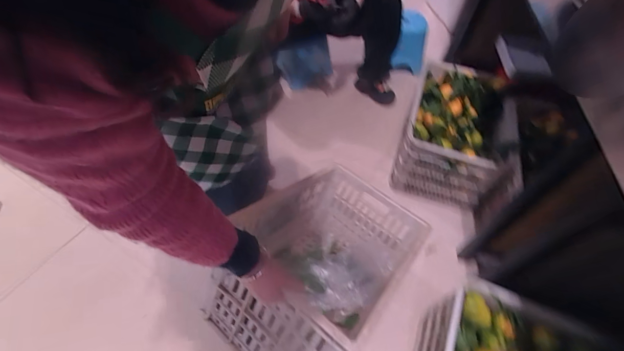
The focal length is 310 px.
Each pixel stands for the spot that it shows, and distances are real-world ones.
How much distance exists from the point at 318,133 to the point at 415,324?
2.899 feet

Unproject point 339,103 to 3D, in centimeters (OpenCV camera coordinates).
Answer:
(14.1, -37.2, 159.0)

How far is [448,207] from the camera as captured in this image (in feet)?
3.941

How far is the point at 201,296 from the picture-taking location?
988mm

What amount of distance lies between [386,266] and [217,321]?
1.473ft

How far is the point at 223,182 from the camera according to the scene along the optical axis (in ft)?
2.486

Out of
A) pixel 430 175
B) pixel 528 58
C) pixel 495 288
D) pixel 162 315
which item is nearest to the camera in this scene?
pixel 495 288

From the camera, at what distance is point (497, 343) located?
0.730 m

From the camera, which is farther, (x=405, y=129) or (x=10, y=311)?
(x=405, y=129)

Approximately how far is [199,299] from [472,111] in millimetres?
1185

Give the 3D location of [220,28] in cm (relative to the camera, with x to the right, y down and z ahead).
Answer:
(-7.4, -11.9, 25.0)

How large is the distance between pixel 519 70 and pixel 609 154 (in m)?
1.111

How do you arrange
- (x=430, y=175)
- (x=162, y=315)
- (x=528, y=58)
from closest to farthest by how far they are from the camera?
(x=162, y=315)
(x=430, y=175)
(x=528, y=58)

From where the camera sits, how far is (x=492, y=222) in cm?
106.3

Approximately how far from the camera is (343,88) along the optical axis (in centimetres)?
162.1

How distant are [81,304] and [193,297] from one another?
34.8 cm

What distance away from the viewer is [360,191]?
3.123ft

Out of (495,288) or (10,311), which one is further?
(10,311)

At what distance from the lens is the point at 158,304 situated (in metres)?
0.984

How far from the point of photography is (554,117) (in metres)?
1.132

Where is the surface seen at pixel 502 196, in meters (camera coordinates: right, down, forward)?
(0.643, 0.072, 1.047)

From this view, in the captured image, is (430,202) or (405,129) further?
(405,129)

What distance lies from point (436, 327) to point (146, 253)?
3.076 feet
